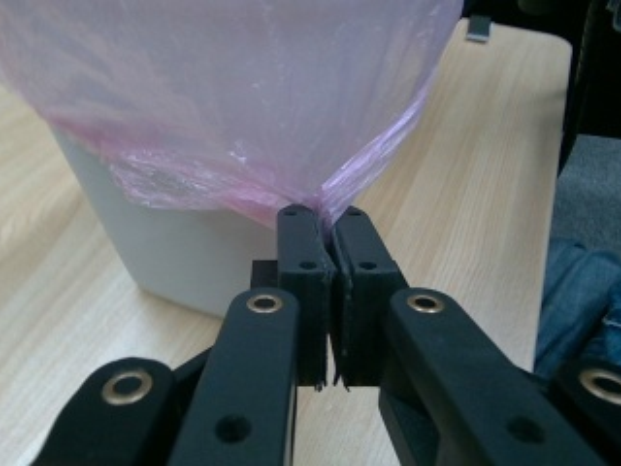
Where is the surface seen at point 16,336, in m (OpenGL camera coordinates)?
(-0.139, -0.049, -0.189)

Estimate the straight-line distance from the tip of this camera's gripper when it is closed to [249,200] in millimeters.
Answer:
30

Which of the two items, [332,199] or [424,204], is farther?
[424,204]

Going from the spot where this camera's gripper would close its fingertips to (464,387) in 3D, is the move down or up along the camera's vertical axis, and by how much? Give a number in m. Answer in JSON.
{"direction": "down", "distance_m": 0.018}

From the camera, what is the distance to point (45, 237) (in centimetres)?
23.0

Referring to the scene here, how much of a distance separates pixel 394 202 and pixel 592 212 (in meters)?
1.418

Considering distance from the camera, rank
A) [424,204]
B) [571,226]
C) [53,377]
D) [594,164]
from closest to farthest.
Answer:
[53,377] → [424,204] → [571,226] → [594,164]

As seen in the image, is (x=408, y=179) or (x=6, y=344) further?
(x=408, y=179)

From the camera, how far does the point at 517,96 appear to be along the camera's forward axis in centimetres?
35.1

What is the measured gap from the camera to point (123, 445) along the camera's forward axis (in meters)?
0.048

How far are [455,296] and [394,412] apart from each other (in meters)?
0.153

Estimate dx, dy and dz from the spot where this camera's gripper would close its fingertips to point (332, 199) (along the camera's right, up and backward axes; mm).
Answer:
(3, 12, -16)

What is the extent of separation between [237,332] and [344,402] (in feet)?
0.425

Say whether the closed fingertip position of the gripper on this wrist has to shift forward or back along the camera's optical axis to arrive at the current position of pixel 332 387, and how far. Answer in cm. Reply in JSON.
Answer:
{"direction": "forward", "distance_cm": 7.2}

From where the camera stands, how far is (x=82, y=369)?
181mm

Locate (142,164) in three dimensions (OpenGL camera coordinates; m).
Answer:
(-0.051, 0.021, -0.124)

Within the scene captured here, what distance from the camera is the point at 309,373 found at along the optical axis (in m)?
0.084

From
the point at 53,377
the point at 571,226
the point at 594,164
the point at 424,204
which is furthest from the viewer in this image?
the point at 594,164

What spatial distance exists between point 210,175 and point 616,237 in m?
1.532

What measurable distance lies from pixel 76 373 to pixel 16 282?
68mm

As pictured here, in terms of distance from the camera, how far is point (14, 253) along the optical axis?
221mm

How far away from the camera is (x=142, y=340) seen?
0.192 metres

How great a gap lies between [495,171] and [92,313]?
25.7 centimetres

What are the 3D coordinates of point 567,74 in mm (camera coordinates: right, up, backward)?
(224, 138, -379)

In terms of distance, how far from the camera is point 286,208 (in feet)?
0.366

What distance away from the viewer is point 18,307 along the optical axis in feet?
0.655
